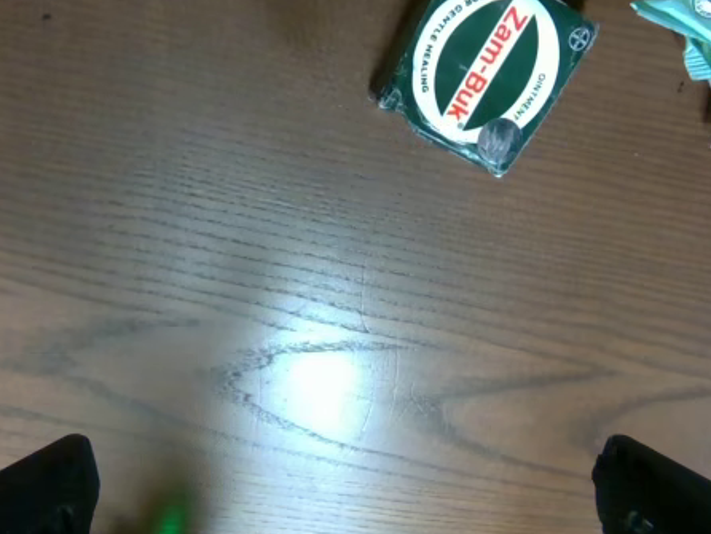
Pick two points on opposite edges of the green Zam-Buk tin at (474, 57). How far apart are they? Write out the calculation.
Actual size ≈ 5.9 cm
Edge pixels: (418, 22), (550, 106)
Size in the image = √((550 − 418)² + (106 − 22)²) = 156 px
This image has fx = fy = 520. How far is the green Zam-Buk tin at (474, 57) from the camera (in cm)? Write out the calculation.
Depth = focal length × actual size ÷ size in the image = 520 × 5.9 ÷ 156 = 19.7 cm
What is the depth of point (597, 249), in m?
0.251
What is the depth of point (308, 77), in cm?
21.4
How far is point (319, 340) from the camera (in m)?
0.269
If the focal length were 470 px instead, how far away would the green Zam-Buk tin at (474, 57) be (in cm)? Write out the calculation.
Depth = focal length × actual size ÷ size in the image = 470 × 5.9 ÷ 156 = 17.8 cm
